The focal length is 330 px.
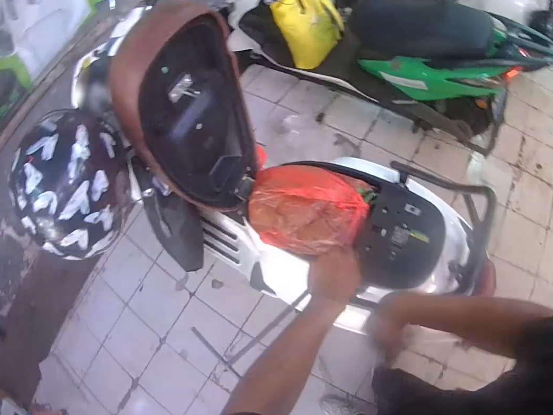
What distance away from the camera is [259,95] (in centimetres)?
194.8

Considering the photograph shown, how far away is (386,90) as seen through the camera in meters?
1.44

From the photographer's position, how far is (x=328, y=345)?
1.45 meters

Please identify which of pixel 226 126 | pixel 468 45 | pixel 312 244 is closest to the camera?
pixel 312 244

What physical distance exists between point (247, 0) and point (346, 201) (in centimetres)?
115.5

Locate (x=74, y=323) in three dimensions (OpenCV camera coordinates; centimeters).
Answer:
(-123.6, 71.2, 159.2)

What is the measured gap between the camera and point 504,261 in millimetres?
1304

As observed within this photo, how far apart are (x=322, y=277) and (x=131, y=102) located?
0.44 metres

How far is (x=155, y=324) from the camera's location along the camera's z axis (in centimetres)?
154.1

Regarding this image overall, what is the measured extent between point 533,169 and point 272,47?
5.685 ft

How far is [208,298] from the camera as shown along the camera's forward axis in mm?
1558

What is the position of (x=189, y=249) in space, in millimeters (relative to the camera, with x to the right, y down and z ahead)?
(-301, 147, 1093)

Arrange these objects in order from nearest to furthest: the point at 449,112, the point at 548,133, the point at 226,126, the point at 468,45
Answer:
1. the point at 226,126
2. the point at 468,45
3. the point at 449,112
4. the point at 548,133

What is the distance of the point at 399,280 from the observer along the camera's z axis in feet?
2.33

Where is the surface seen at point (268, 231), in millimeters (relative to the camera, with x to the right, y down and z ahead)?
(-20, 60, 820)

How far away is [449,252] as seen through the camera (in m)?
0.72

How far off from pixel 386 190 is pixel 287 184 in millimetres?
254

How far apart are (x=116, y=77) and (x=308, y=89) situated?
1.54 metres

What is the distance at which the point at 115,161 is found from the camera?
0.53 m

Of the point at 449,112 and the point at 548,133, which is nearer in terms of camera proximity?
the point at 449,112

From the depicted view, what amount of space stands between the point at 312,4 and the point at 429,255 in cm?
129.6

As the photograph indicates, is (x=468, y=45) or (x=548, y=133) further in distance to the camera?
(x=548, y=133)
